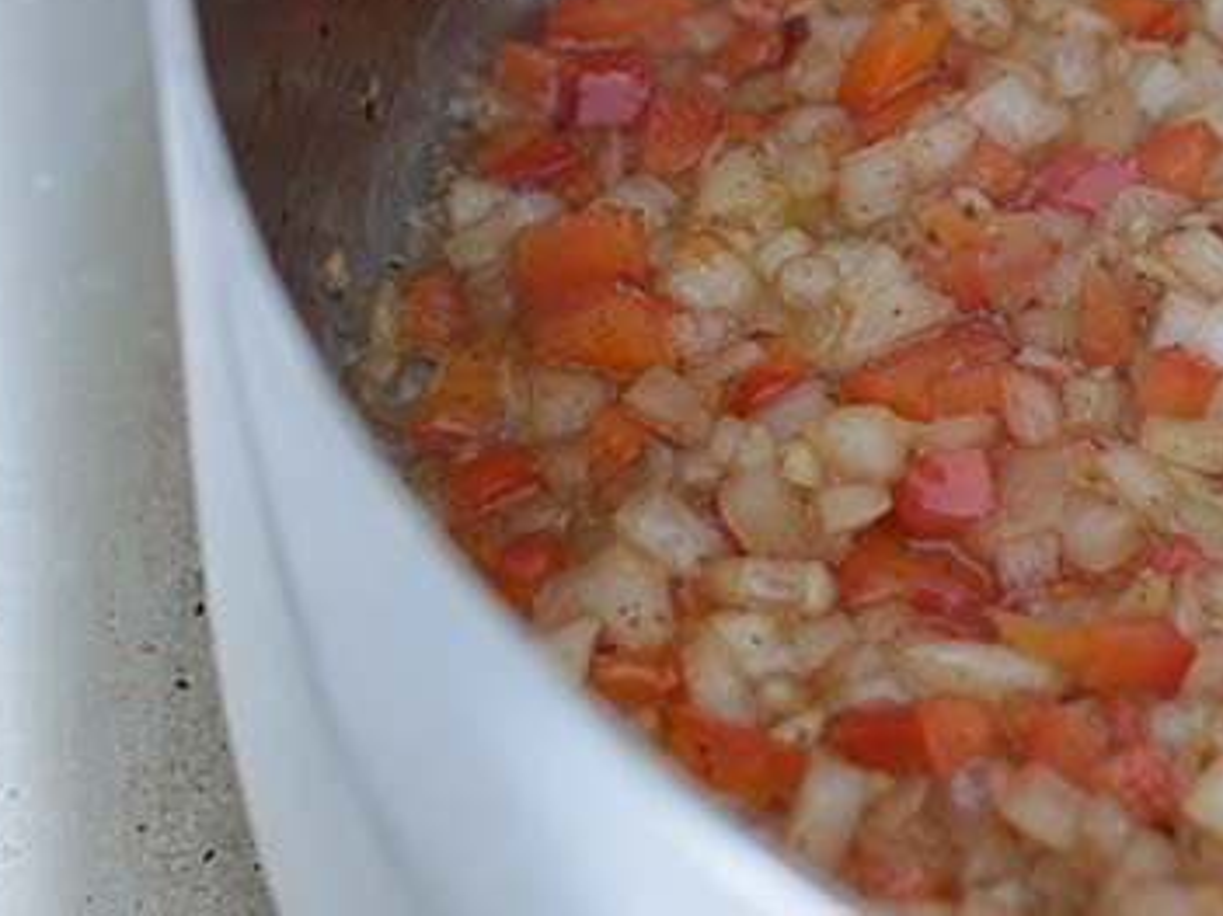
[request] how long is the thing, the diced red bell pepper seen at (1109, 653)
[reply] Around 0.6 in.
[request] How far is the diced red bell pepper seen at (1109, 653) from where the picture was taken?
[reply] Around 16.2 in.
